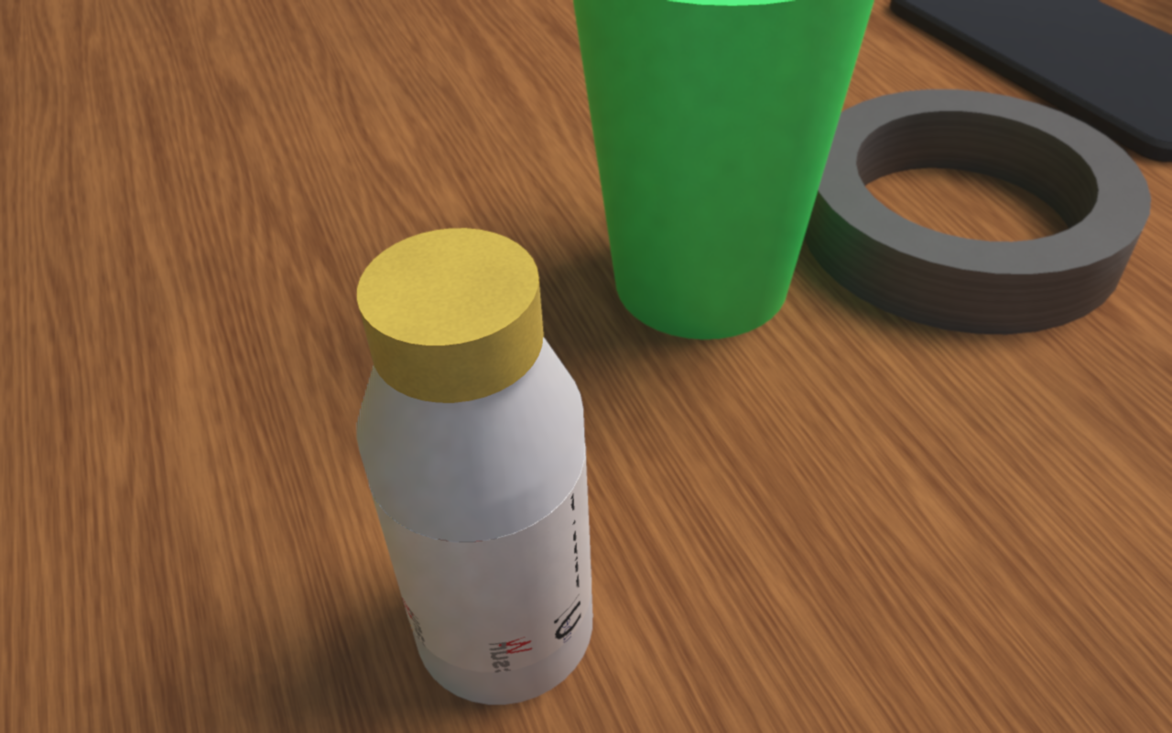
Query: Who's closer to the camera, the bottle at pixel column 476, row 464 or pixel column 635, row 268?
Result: The bottle at pixel column 476, row 464
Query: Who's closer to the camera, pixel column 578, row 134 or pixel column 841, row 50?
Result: Pixel column 841, row 50
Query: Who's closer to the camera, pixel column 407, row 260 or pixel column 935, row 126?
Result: Pixel column 407, row 260
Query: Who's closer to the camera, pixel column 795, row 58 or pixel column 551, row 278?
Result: Pixel column 795, row 58
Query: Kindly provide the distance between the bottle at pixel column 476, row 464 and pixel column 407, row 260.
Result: 3.6 centimeters
